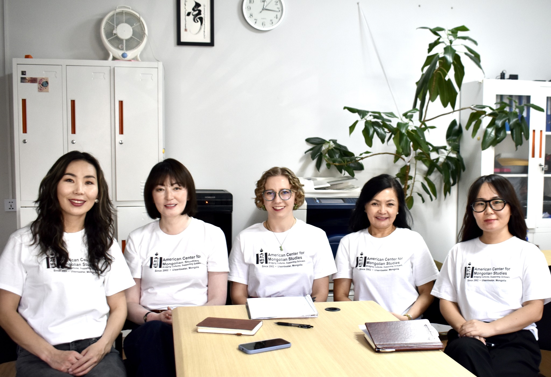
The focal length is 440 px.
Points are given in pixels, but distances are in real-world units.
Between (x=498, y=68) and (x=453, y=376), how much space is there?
3571 mm

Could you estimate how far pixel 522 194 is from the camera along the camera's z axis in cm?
358

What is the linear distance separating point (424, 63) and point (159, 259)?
2.61m

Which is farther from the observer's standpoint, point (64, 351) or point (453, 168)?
point (453, 168)

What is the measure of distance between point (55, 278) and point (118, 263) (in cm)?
24

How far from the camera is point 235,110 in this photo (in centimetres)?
358

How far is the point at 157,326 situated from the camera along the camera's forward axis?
1.61m

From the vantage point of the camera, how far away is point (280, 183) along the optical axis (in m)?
2.12

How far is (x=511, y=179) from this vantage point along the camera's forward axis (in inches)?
141

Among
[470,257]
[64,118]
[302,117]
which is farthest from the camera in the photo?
[302,117]

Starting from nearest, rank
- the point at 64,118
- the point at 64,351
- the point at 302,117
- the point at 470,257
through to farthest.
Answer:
the point at 64,351 < the point at 470,257 < the point at 64,118 < the point at 302,117

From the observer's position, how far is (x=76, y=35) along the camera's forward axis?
131 inches

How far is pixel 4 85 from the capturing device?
329 cm

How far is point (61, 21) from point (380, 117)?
2.53m

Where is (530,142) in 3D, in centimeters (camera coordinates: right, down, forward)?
(207, -38, 354)

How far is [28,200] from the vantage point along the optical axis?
3035 mm

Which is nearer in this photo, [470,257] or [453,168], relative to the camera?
[470,257]

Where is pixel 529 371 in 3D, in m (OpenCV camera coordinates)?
(0.92, 0.66, 1.58)

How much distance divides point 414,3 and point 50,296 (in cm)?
357

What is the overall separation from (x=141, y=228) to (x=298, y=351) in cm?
109

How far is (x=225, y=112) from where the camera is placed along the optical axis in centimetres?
357

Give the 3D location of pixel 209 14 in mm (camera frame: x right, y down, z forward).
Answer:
(-526, -1393, 3484)

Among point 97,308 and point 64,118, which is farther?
point 64,118
